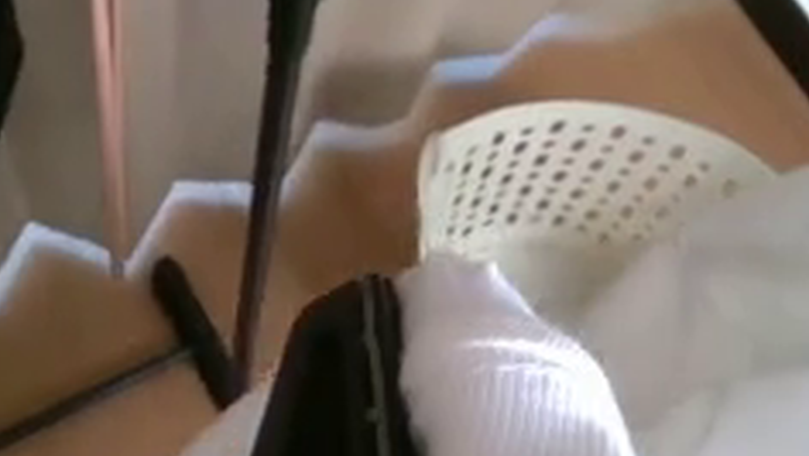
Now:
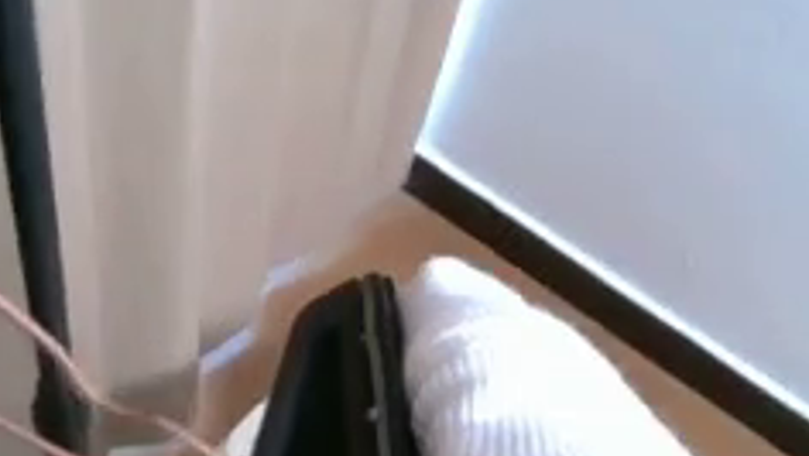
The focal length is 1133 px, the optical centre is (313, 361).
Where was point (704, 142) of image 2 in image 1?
out of view
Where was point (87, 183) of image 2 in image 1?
out of view
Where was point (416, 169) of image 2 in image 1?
out of view
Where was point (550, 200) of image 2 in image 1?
out of view
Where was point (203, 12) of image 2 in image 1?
out of view
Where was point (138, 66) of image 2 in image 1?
out of view
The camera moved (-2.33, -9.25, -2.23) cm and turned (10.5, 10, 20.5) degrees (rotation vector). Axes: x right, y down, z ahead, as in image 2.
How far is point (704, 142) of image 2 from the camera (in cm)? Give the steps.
Same point in image 1: out of view, so can't triangulate
Depth by eye ~ 146.4 cm
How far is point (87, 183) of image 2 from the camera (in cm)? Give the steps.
Same point in image 1: out of view, so can't triangulate
Depth by eye ~ 108.0 cm
